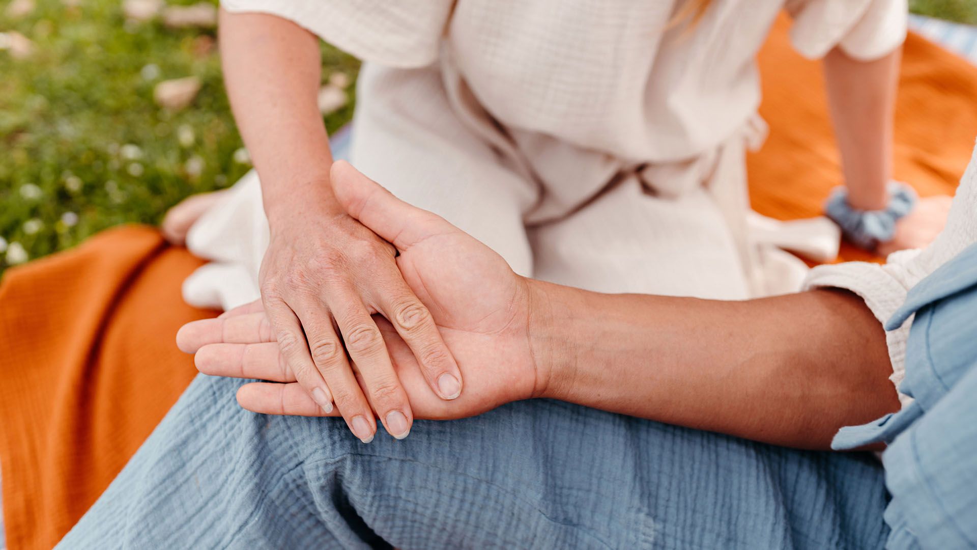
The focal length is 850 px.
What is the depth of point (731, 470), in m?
0.546
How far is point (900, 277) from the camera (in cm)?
54.2
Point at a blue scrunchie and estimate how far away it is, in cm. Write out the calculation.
Position in the image: (870, 219)
Opposite edges: (834, 222), (915, 204)
Span in pixels = √((915 − 834)² + (222 − 204)²) = 83 px
True span ≈ 8.5 cm
Depth = focal length × true span / span in pixels = 850 × 8.5 / 83 = 87.0 cm
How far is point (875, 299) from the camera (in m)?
0.541
